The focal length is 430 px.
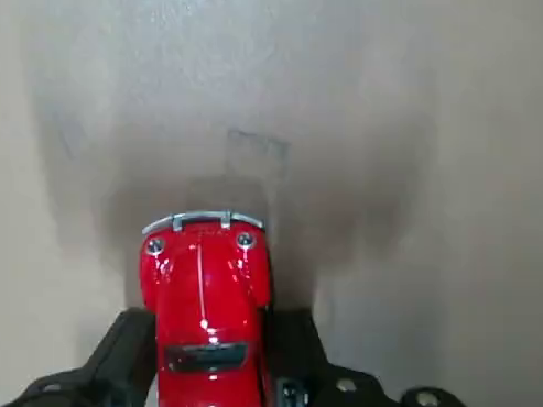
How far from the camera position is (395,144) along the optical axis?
0.160 metres

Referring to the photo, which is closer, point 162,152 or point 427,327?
point 162,152

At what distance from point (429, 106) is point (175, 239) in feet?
0.335

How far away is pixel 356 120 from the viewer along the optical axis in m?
0.157

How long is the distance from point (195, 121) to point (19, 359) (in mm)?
124

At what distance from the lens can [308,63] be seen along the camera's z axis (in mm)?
152

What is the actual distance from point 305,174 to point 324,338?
0.069 m

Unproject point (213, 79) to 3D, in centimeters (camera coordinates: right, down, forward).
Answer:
(-2.1, -4.4, 15.1)

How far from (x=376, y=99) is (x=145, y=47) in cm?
8.4

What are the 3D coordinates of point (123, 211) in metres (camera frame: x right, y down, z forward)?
(-0.057, 0.003, 0.160)

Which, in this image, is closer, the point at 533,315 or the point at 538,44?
the point at 538,44

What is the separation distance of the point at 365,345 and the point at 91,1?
168 millimetres

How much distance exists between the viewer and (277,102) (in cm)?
15.4

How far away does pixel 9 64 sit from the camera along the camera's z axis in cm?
14.5

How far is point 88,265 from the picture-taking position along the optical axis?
0.537 feet

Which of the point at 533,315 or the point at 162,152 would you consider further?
the point at 533,315

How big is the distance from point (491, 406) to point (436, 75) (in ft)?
0.464

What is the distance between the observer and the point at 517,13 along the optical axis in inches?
6.00

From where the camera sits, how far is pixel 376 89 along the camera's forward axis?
0.510ft

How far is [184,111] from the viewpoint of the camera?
0.501 feet

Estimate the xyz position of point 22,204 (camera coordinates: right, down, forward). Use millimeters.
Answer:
(-95, 0, 156)
